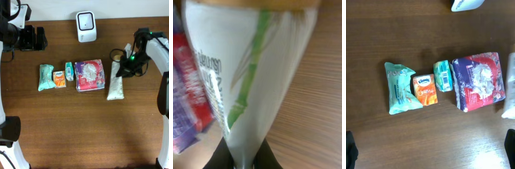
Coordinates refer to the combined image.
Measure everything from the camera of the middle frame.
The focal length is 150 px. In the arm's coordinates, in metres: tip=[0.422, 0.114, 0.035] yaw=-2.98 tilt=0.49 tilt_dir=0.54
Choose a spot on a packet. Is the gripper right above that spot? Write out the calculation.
Packet: at (248, 70)
Where the gripper would land: (263, 102)
Error right in the image ≈ -0.002 m
Error up in the image ≈ 0.043 m
Image right, in the arm's axes = (cos(yaw), sin(yaw)) = (cos(-2.98), sin(-2.98)) = (-0.987, -0.161)
Image up, in the arm's axes = (-sin(yaw), cos(yaw)) = (0.161, -0.987)
Move = error right × image right + error up × image up = -0.002 × (-0.987, -0.161) + 0.043 × (0.161, -0.987) = (0.009, -0.042) m
Goal = tip + move = (0.422, 0.114) + (0.009, -0.042) = (0.431, 0.072) m
Distance to move = √(0.009² + (-0.042)²) = 0.043 m
Lined up (within 0.02 m)? 0.043 ≥ 0.02, so no
